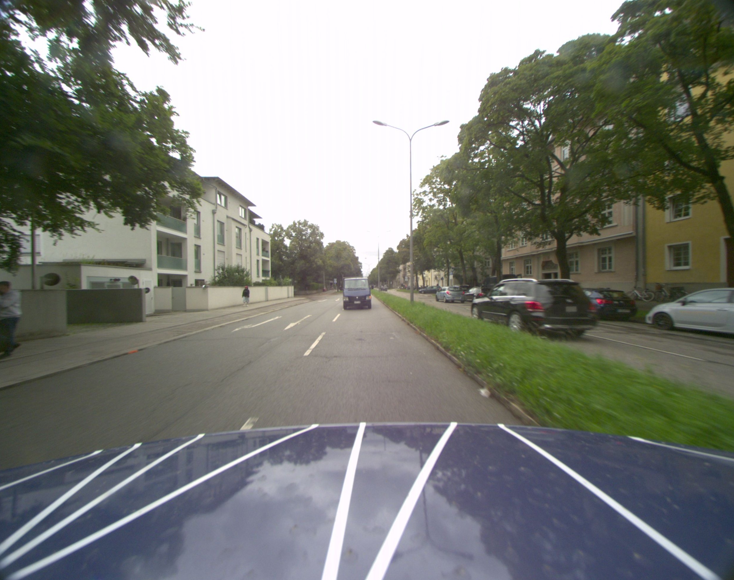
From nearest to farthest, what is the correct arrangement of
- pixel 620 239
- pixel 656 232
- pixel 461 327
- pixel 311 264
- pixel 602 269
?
pixel 461 327 → pixel 656 232 → pixel 620 239 → pixel 602 269 → pixel 311 264

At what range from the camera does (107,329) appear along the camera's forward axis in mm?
11151

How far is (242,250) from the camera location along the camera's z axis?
29.3 m

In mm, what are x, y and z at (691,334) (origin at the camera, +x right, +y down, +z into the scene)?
(10857, 1497, 9206)

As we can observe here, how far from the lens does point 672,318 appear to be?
29.5 ft

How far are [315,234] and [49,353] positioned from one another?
1762 inches

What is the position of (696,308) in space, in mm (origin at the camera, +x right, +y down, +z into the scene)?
(10095, 575, 8430)

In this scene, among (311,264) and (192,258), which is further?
(311,264)

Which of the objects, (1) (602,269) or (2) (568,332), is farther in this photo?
(1) (602,269)

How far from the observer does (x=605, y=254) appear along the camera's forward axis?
880 inches

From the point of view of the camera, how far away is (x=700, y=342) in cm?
794

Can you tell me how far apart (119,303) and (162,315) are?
530cm

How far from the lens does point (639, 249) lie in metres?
19.4

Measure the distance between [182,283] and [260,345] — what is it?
20.7 m

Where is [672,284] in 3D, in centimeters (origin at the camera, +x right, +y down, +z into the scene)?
(1934, -37, 1739)

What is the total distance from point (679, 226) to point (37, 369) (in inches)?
1159

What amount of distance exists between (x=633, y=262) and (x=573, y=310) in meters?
20.7

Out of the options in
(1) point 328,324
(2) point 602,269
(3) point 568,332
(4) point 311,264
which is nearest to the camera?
(3) point 568,332

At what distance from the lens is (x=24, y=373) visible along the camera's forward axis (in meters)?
5.71

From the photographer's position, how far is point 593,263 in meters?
23.2

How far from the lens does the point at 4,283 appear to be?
12.9 m

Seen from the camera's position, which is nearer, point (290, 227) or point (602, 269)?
point (602, 269)

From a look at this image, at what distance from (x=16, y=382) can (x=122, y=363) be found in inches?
64.3
